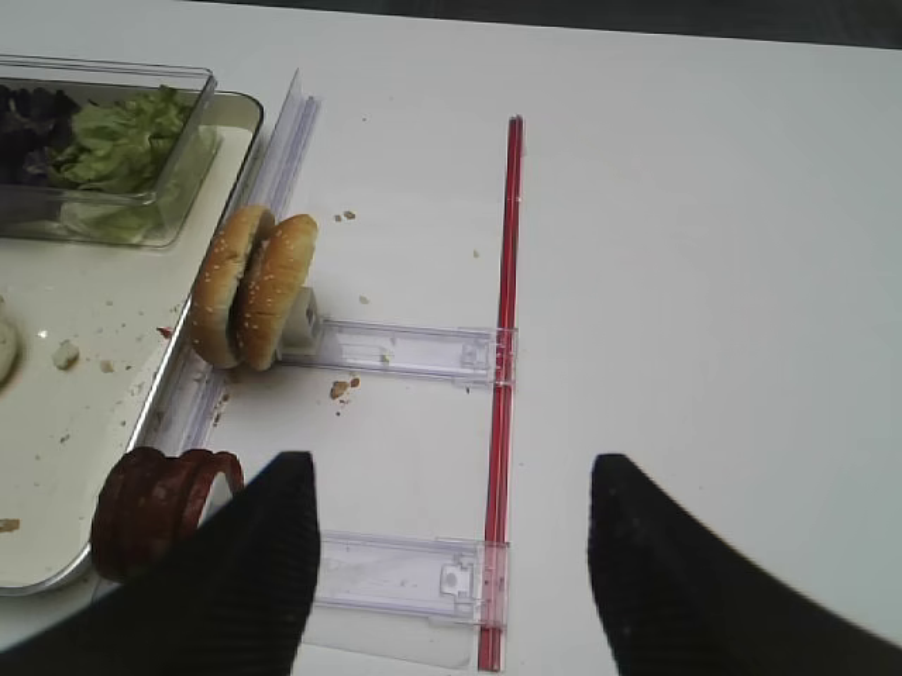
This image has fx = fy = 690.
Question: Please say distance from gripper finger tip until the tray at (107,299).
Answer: 0.370 m

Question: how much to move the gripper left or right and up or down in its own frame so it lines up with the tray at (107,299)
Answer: 0.208 m to the left, 0.071 m down

